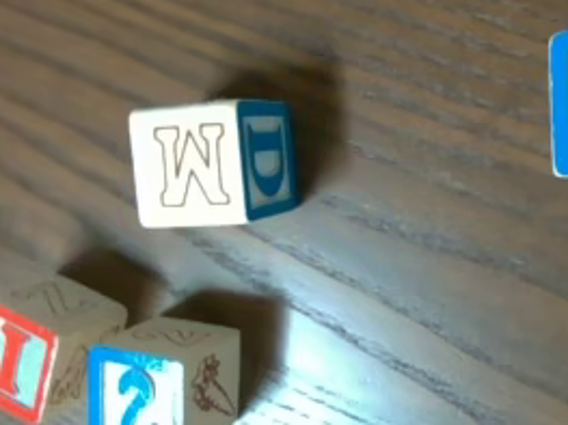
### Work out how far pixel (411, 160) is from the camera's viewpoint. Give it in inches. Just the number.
7.1

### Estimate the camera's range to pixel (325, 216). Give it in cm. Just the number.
19.4

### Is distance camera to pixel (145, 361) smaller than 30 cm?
Yes.

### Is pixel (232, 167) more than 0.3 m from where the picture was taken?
No.

